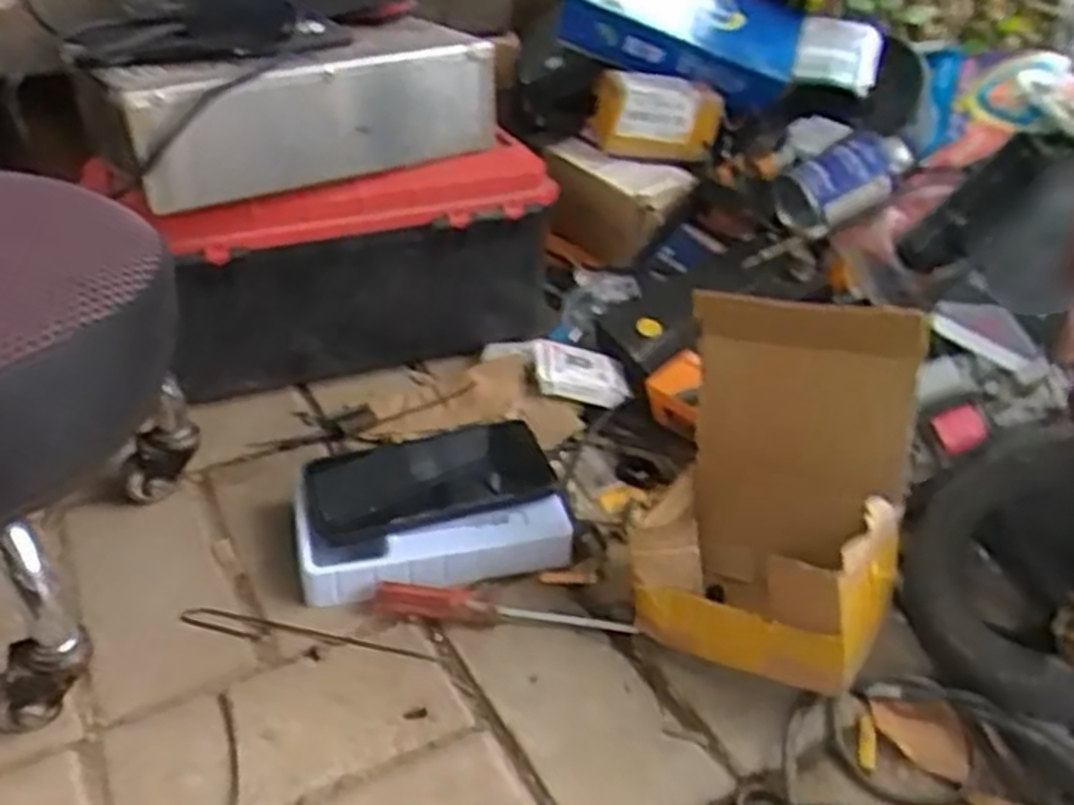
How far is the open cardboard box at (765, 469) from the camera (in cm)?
54.7
